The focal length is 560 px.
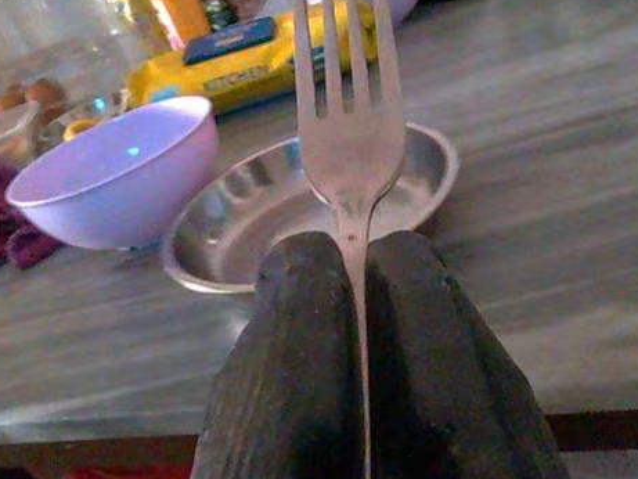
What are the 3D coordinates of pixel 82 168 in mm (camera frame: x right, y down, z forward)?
(-170, -51, 401)

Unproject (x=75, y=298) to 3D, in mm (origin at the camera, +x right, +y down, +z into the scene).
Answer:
(-148, 36, 339)

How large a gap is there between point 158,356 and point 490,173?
19.1 centimetres

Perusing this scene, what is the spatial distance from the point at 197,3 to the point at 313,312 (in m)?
0.661

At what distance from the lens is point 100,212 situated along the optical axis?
310 millimetres

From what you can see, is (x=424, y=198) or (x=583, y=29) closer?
(x=424, y=198)

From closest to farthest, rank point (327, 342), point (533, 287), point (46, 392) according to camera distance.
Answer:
1. point (327, 342)
2. point (533, 287)
3. point (46, 392)

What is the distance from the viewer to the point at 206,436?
0.060 m

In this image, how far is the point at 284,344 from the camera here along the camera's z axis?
0.065 meters

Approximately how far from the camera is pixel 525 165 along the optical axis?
0.294 meters

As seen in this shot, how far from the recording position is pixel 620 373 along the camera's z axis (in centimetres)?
17.7

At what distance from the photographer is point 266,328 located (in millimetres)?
68

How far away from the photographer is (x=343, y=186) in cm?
11.2

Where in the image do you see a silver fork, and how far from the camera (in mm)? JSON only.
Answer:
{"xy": [348, 121], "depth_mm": 118}

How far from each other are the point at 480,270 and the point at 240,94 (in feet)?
1.105

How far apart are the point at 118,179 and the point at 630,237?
9.66 inches

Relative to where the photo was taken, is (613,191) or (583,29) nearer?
(613,191)

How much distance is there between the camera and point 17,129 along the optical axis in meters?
0.626
